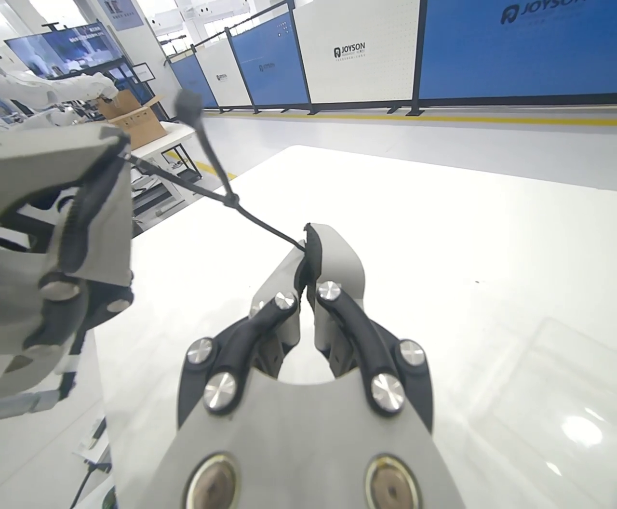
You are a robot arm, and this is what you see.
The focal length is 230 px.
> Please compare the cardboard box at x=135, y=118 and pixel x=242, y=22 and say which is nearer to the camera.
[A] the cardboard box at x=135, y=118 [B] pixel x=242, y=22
A
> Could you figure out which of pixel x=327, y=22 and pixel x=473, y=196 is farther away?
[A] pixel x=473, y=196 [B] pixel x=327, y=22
B
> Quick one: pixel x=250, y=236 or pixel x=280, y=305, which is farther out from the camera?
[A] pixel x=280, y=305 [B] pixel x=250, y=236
B
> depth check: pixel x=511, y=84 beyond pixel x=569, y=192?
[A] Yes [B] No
A
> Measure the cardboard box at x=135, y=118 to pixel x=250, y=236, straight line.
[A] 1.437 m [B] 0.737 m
A
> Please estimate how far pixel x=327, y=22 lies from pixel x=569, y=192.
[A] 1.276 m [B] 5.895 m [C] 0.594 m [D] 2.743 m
D
